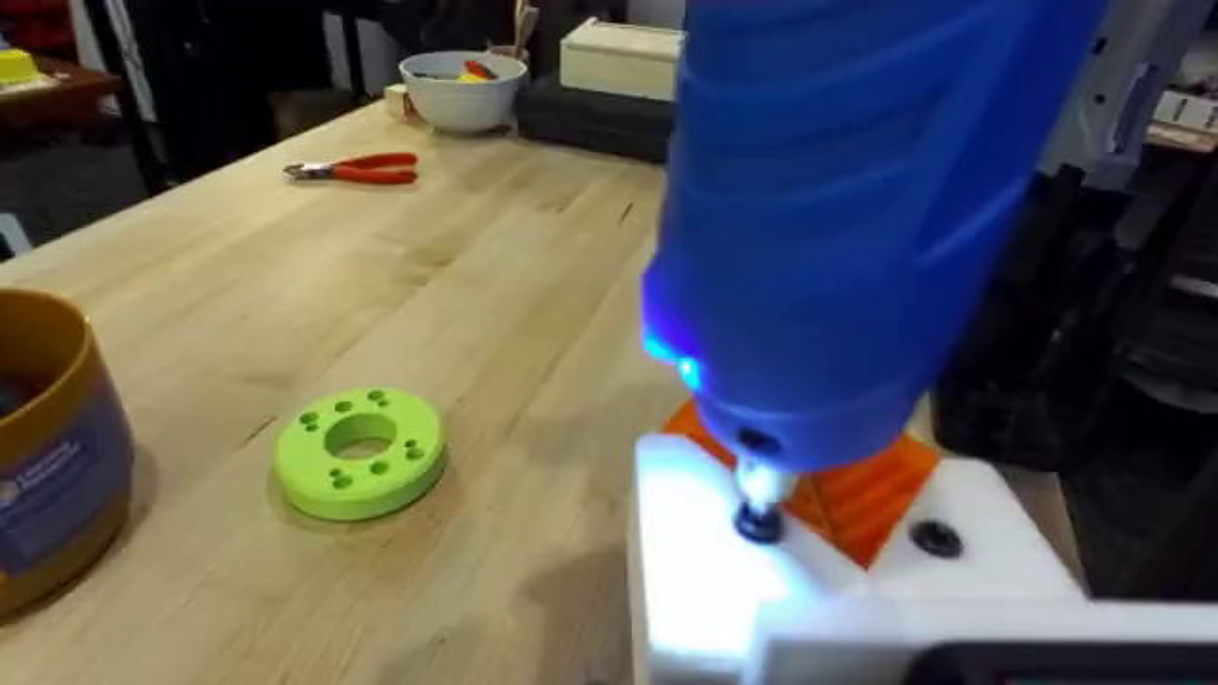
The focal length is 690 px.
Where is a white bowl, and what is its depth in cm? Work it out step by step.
Pixel: (463, 86)
Edges: (408, 92), (514, 92)
Size in pixels = 514 − 408 = 106 px
True size ≈ 12.5 cm
Depth = focal length × true size / size in pixels = 690 × 12.5 / 106 = 81.4 cm
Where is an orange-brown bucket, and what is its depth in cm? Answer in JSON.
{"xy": [46, 467], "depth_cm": 28.0}
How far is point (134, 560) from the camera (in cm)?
32.8
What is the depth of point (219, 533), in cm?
34.4
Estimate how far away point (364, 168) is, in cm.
74.2
